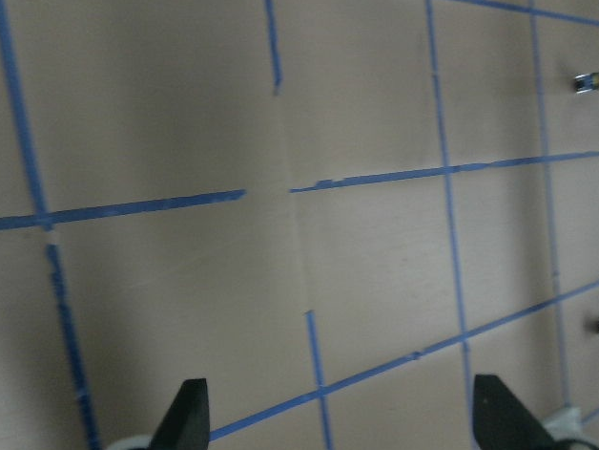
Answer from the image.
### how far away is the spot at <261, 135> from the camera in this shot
Estimated at 48.0cm.

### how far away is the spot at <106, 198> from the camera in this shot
Estimated at 41.7cm.

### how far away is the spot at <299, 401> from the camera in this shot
Estimated at 49.4cm.

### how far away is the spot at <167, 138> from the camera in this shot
Estimated at 44.2cm.

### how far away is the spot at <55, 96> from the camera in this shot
Estimated at 39.0cm.

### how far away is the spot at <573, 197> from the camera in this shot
Estimated at 57.2cm.

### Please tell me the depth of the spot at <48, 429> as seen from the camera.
Looks like 39.6cm.

